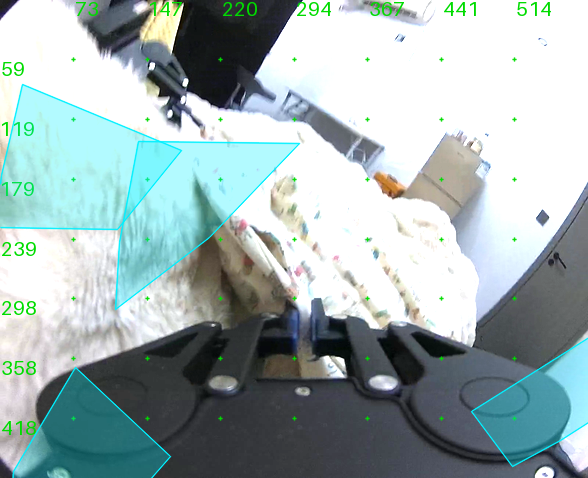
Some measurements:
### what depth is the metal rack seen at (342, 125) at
around 2.136 m

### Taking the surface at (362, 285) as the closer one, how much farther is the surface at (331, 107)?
around 2.261 m

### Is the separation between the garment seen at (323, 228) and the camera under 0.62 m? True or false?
true

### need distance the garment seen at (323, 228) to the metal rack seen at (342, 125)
around 2.001 m

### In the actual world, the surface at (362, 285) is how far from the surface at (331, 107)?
around 2.680 m

